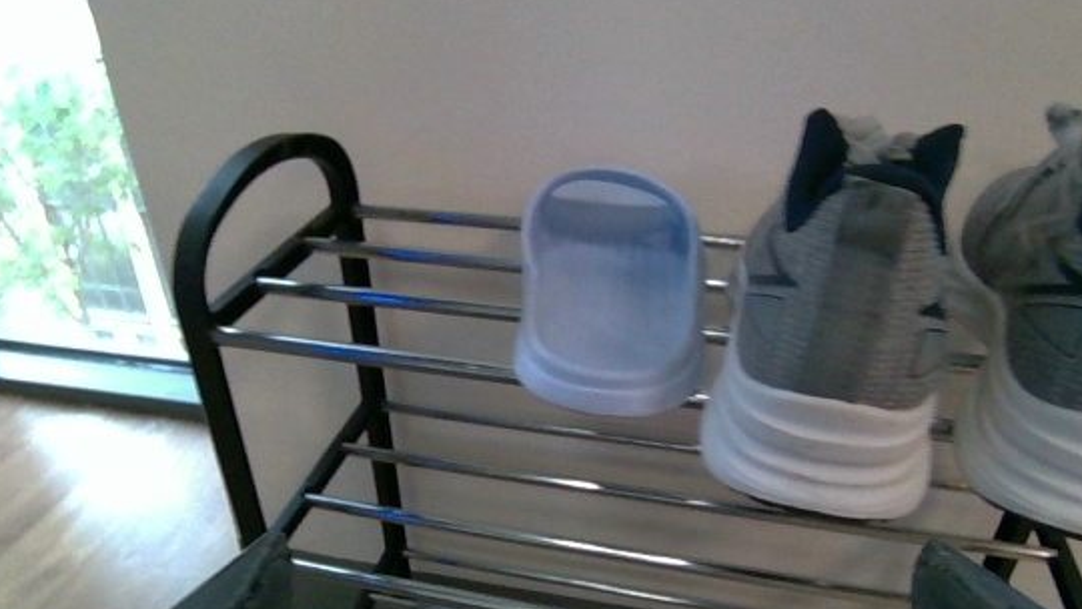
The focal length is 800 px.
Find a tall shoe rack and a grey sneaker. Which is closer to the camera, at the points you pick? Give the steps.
Tall shoe rack: at (449, 553), depth ≈ 76.5 cm
Grey sneaker: at (824, 397), depth ≈ 25.4 cm
Comparison: 25.4 < 76.5
Closer to the camera: grey sneaker
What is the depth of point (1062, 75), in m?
0.45
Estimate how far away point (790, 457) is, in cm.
26.5
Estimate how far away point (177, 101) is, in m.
0.56
